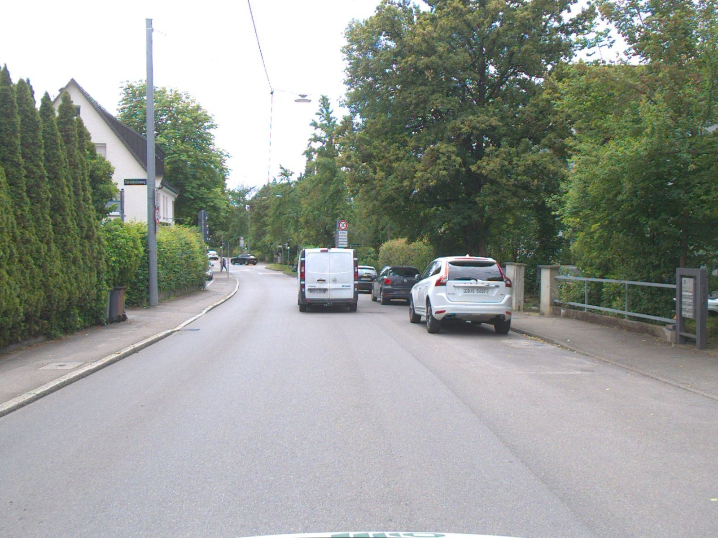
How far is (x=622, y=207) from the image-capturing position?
16.5 m

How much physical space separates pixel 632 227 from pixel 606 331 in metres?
2.16

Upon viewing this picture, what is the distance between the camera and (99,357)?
39.5 ft

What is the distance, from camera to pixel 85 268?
51.8 feet

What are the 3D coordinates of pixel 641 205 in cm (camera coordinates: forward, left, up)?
(1417, -551, 119)

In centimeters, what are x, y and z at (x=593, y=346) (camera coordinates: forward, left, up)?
(1316, -423, -134)

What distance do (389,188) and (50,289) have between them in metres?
15.4

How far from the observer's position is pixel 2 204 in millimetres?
11510

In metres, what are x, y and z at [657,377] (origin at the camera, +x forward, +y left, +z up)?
(9.90, -4.05, -1.41)

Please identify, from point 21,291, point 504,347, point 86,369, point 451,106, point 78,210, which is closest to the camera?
point 86,369

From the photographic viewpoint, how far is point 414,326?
17441 mm

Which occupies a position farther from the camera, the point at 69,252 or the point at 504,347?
the point at 69,252

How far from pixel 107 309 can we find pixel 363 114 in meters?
17.8

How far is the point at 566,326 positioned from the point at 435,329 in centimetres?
300

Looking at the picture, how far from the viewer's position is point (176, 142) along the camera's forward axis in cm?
5847

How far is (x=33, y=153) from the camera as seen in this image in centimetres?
1323

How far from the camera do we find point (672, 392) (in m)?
8.87

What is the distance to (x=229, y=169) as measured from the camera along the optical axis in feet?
211

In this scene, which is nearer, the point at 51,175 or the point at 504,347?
the point at 504,347

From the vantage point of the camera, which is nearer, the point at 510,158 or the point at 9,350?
the point at 9,350

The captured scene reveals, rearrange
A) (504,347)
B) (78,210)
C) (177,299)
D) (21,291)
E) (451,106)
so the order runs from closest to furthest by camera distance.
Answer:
(21,291)
(504,347)
(78,210)
(451,106)
(177,299)

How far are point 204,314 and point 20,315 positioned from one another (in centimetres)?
1074

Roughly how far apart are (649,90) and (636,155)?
216 cm
